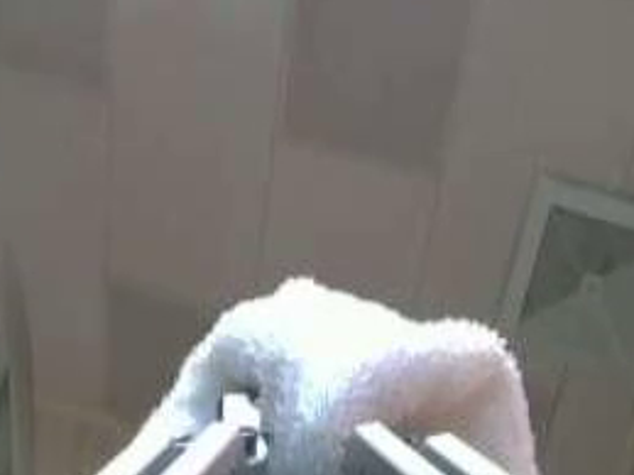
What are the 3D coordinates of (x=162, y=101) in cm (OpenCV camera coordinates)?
(-27.8, -18.4, 139.7)

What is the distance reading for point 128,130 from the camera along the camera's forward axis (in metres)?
1.42

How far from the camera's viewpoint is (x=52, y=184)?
1.49m

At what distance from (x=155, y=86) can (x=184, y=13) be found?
0.12 m

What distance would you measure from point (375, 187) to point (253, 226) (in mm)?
235

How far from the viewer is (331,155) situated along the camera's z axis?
141.1 cm

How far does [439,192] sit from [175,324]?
55.6cm

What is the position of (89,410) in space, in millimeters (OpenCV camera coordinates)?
(-490, 275, 1691)

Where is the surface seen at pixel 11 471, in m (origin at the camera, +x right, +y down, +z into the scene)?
(-0.497, 0.283, 1.269)

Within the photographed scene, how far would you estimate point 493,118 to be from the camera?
135.5 cm

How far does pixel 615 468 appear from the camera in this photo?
5.303ft

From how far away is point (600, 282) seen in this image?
4.789 ft

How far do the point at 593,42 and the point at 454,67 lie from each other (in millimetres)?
216

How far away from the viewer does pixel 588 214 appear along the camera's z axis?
1.41 meters

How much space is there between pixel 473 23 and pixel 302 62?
284 millimetres

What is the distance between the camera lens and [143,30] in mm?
1346

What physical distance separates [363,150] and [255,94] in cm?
20.2

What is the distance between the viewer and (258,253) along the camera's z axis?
1504 mm
